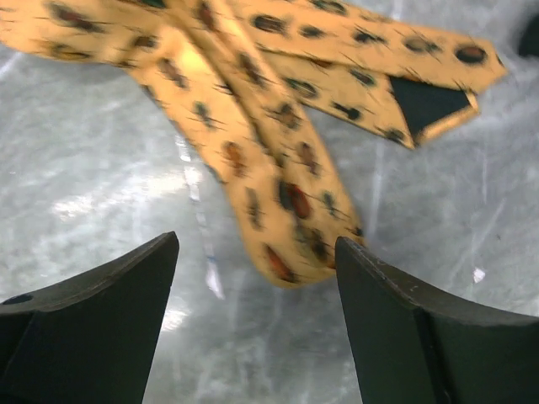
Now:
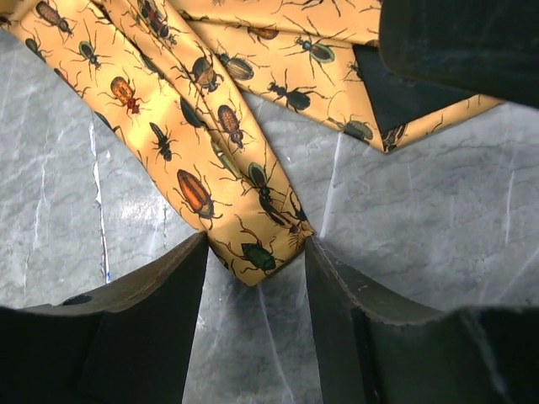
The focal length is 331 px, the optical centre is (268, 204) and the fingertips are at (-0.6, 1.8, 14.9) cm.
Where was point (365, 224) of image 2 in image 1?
[402, 199]
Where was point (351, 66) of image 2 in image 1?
[389, 91]
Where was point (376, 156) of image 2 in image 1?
[406, 152]
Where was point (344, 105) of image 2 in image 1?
[384, 117]
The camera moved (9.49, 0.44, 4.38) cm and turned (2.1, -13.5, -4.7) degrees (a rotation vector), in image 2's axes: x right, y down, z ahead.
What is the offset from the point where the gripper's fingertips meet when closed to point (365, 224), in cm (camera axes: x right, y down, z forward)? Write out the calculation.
In image 1: (402, 199)
Lens distortion: small
With the camera's turn undone = (402, 199) rotated by (-2.1, 13.5, 4.7) degrees = (504, 227)
Parallax in x = 504 - 365 = 139 px
Pixels from centre = 504 - 268 = 236 px
Depth = (focal length * move right - pixels from centre * move ahead) / parallax = (331 * 9.49 - 236 * 4.38) / 139 = (3141.19 - 1033.68) / 139 = 2107.51 / 139 = 15.2 cm
Right of the camera = (x - centre x) * depth / focal length = (365 - 268) * 15.2 / 331 = 4.5 cm
Down from the camera = (y - centre y) * depth / focal length = (224 - 204) * 15.2 / 331 = 0.9 cm
Offset = (right, down, depth) - fingertips = (4.5, 0.9, 15.2) - (-0.6, 1.8, 14.9) = (5.1, -0.9, 0.3) cm
Between the fingers? no
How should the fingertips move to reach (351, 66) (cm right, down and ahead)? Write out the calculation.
In image 1: (389, 91)
Lens distortion: small
With the camera's turn undone = (389, 91) rotated by (-2.1, 13.5, 4.7) degrees = (495, 106)
Parallax in x = 495 - 351 = 144 px
Pixels from centre = 495 - 268 = 227 px
Depth = (focal length * move right - pixels from centre * move ahead) / parallax = (331 * 9.49 - 227 * 4.38) / 144 = (3141.19 - 994.26) / 144 = 2146.93 / 144 = 14.9 cm
Right of the camera = (x - centre x) * depth / focal length = (351 - 268) * 14.9 / 331 = 3.7 cm
Down from the camera = (y - centre y) * depth / focal length = (66 - 204) * 14.9 / 331 = -6.2 cm
Offset = (right, down, depth) - fingertips = (3.7, -6.2, 14.9) - (-0.6, 1.8, 14.9) = (4.3, -8.0, 0.0) cm
Between the fingers? no
